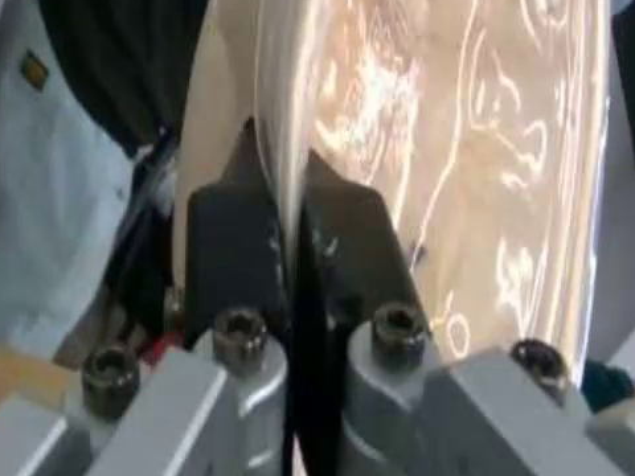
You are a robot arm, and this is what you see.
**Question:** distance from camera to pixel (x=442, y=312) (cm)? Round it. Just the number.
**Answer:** 19

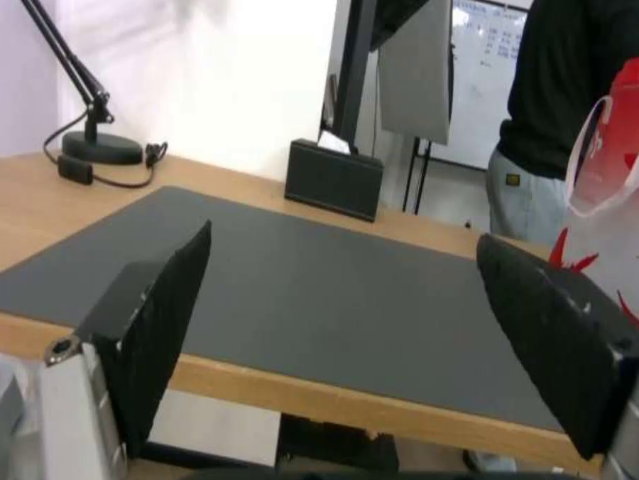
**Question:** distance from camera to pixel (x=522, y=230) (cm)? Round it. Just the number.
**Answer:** 125

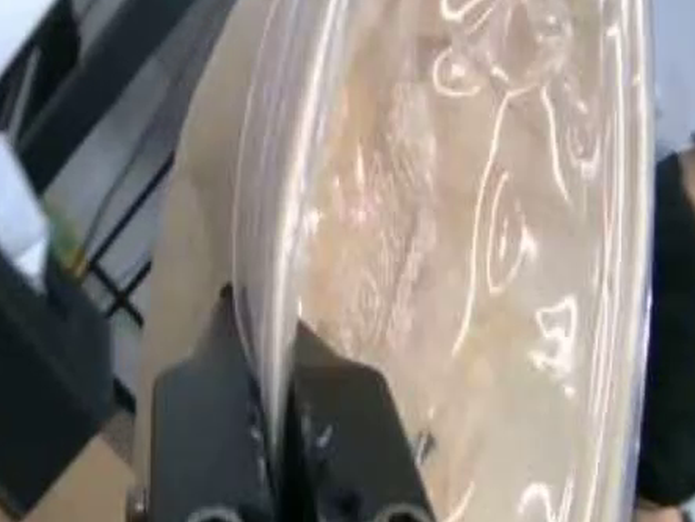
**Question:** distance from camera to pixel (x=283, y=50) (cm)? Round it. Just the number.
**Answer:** 14

